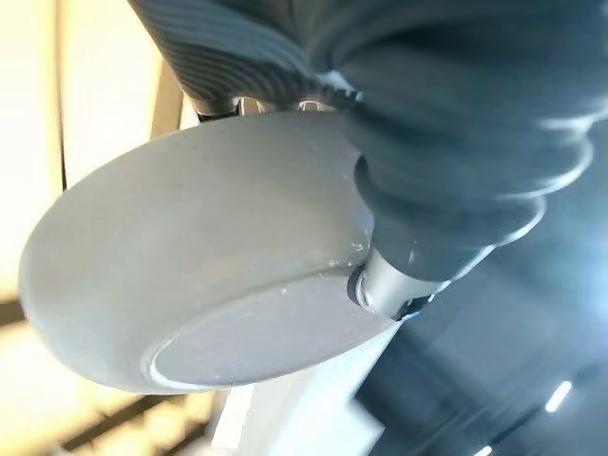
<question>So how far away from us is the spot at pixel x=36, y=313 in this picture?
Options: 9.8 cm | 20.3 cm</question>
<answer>9.8 cm</answer>
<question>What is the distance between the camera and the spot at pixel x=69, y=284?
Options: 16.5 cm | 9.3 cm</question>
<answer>9.3 cm</answer>
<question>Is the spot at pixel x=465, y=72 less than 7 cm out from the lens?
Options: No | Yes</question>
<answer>Yes</answer>
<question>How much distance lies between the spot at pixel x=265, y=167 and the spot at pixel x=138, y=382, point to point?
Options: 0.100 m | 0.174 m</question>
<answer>0.100 m</answer>
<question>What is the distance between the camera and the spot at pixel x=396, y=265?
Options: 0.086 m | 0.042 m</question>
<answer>0.086 m</answer>
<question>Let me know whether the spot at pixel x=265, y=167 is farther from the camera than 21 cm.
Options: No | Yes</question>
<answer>No</answer>
